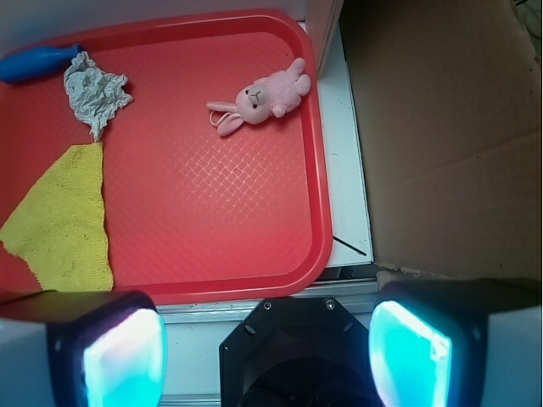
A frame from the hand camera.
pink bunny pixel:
column 265, row 98
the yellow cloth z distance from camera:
11.5 inches
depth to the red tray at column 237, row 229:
11.4 inches
